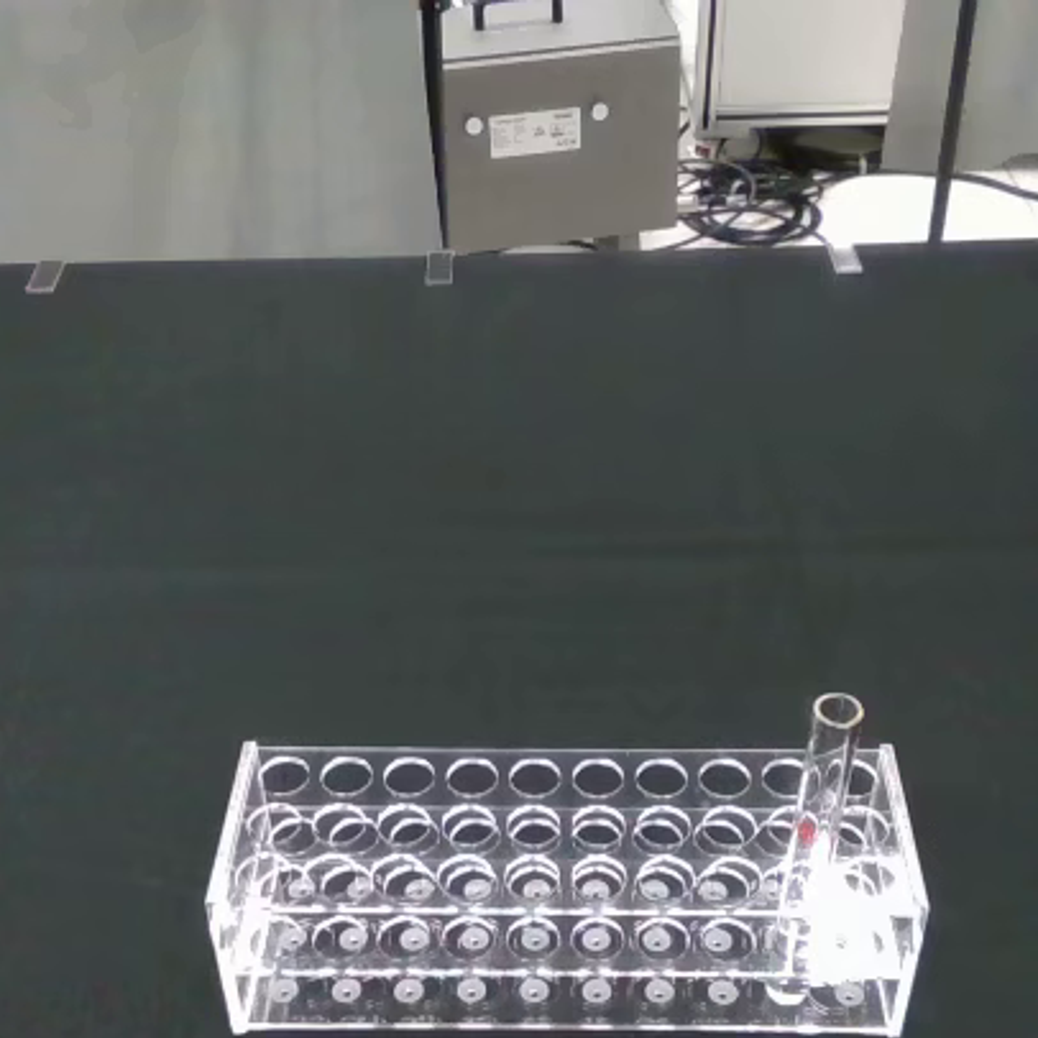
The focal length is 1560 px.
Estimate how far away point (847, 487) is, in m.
0.855
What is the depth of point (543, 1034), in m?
0.586
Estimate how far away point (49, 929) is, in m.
0.627
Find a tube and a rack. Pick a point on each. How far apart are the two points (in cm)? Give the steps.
Tube: pixel (827, 827), depth ≈ 53.3 cm
Rack: pixel (563, 896), depth ≈ 56.9 cm
Difference across the image ≈ 9.4 cm
Depth difference = 56.9 - 53.3 = 3.6 cm
Total distance = sqrt(difference across the image^2 + depth difference^2) = sqrt(9.4^2 + 3.6^2) = 10.1 cm
